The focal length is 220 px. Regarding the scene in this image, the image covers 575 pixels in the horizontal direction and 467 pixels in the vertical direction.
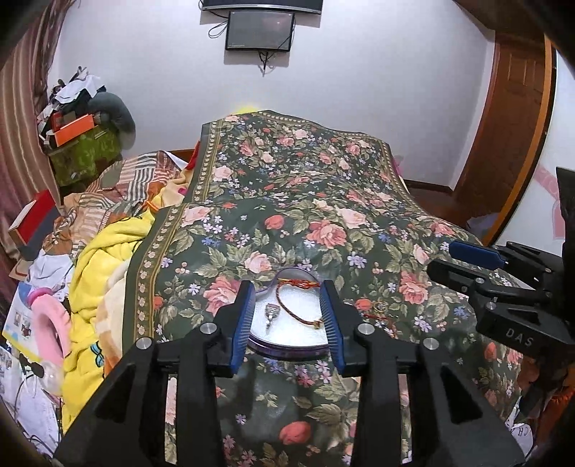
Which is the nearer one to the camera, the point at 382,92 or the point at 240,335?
the point at 240,335

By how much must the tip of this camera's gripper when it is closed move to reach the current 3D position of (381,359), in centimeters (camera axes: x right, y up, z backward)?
(3.1, -0.7, 7.1)

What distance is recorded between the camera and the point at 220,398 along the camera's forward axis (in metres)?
0.153

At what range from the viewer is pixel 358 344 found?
70 mm

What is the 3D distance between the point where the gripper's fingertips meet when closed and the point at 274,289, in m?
0.110

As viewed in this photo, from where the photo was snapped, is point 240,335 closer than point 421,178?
Yes

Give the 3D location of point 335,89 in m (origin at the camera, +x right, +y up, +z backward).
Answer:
(0.320, 0.982, -1.275)

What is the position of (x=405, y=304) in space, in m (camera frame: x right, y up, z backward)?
(0.165, -0.102, -0.269)

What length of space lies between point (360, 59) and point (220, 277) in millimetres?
1619

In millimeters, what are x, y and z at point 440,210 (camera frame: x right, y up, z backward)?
(1423, 195, -1709)

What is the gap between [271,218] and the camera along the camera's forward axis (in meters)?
0.326

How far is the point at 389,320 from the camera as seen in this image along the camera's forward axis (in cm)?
24.6

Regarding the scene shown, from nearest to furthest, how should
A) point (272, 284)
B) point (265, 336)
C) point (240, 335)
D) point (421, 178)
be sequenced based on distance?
point (240, 335) → point (265, 336) → point (272, 284) → point (421, 178)

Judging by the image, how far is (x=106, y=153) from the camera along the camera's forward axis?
103.7 centimetres

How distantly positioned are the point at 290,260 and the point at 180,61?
1.502m

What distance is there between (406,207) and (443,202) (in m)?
1.722

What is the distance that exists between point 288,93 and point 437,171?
166.2 centimetres

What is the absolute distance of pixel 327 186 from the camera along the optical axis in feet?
1.596

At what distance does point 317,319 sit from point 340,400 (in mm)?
90

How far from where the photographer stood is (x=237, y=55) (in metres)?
1.041

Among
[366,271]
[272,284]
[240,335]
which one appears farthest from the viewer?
[366,271]

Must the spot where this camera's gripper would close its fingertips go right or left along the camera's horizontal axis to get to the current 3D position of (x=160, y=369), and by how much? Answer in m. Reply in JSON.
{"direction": "left", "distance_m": 0.046}

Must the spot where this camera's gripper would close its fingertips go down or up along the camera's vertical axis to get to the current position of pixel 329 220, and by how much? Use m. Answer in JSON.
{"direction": "up", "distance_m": 0.052}

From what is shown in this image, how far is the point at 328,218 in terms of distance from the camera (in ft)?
1.138

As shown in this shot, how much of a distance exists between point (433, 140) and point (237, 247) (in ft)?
6.875

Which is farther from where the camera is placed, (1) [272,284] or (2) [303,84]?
(2) [303,84]

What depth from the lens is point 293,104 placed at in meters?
1.331
